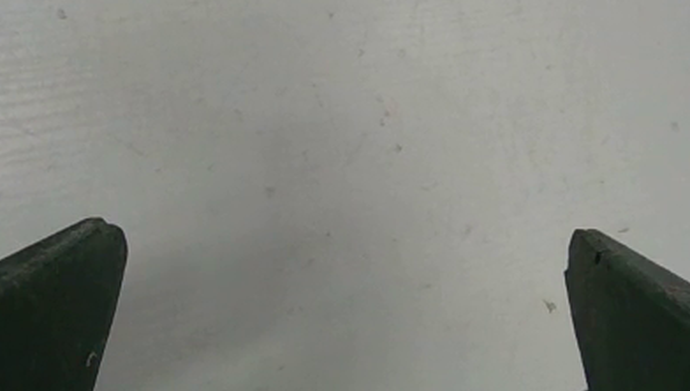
Please tell me the depth of the point at (x=205, y=291) as seen from the camera. [cm] ~24.1 cm
Please tell me the depth of the point at (x=215, y=30) as seen from the camera. [cm] ~24.6 cm
Please tell me the depth of the point at (x=523, y=212) as seen from the camera. [cm] ~29.6 cm
